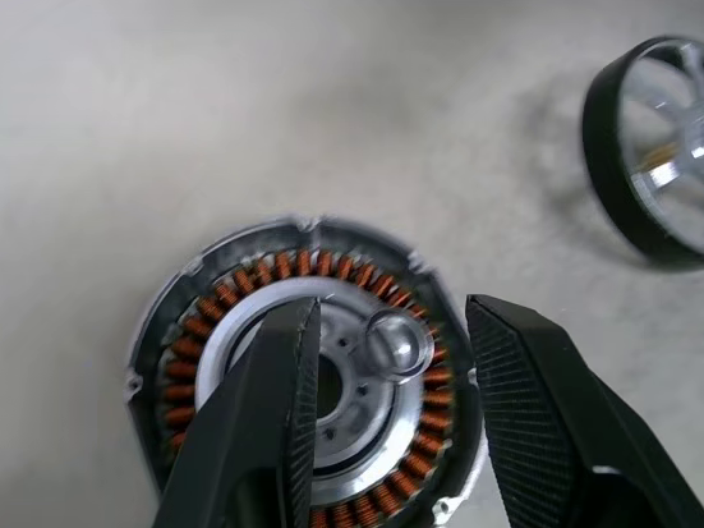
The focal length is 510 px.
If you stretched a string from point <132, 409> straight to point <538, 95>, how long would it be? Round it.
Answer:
Close to 0.19 m.
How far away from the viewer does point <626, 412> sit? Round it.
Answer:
The camera is 0.07 m from point <626, 412>.
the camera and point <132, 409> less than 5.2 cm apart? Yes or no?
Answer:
No
